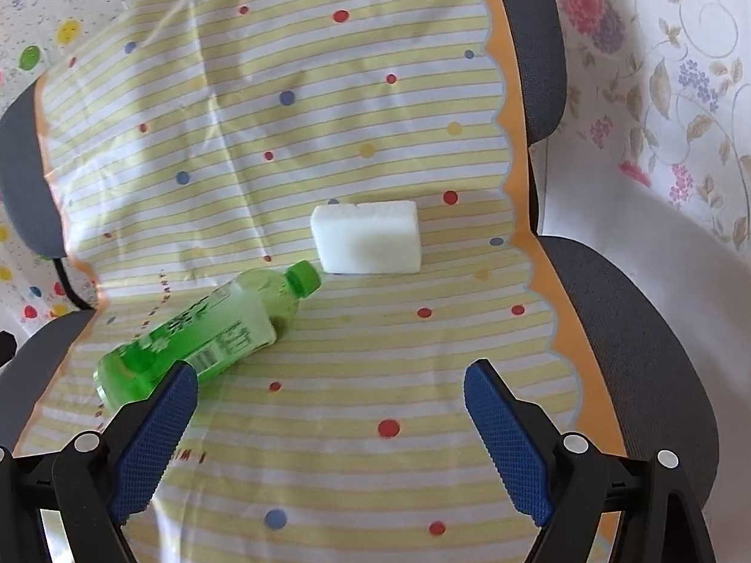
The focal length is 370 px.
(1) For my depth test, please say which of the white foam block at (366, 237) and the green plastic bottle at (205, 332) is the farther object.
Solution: The white foam block
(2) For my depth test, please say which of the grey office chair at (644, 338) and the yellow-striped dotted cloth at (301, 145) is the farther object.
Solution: The yellow-striped dotted cloth
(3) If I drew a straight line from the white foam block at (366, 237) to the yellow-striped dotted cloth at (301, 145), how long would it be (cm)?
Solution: 11.1 centimetres
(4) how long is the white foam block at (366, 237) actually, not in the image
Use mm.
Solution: 103 millimetres
